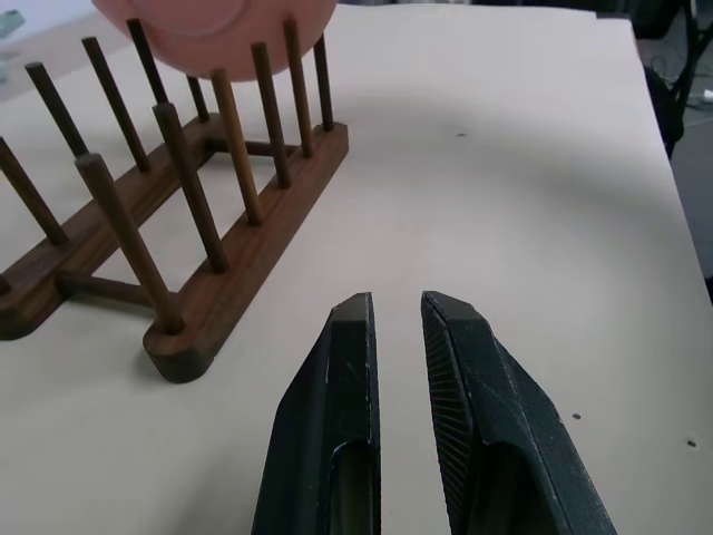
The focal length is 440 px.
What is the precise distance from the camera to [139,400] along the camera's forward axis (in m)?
0.183

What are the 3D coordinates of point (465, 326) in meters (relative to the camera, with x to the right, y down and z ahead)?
(0.019, 0.010, 0.077)

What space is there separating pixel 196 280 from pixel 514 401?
17.3 centimetres

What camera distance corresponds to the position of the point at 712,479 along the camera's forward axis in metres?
0.148

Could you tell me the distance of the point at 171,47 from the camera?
0.892 feet

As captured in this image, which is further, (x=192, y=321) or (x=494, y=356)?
(x=192, y=321)

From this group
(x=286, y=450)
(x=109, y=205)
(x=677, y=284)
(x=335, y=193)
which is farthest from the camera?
(x=335, y=193)

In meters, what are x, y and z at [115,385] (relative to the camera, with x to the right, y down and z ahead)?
(-0.105, 0.051, 0.190)

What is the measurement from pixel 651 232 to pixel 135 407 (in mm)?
275

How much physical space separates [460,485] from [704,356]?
0.176m

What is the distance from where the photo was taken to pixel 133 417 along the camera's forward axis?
0.582 ft

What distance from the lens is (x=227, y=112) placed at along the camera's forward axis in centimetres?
19.3

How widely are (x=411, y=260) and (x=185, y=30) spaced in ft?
0.638

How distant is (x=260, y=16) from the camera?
9.62 inches

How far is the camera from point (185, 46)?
0.881 feet

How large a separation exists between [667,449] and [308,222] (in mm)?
206

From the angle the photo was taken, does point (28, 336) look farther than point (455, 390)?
Yes

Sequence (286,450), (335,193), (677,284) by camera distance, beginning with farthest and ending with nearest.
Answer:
(335,193)
(677,284)
(286,450)

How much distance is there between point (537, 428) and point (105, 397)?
18.4 centimetres

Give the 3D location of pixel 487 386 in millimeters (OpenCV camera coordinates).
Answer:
(20, 18, 66)

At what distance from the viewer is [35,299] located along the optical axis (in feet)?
0.705

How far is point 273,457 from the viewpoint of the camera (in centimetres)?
6.1
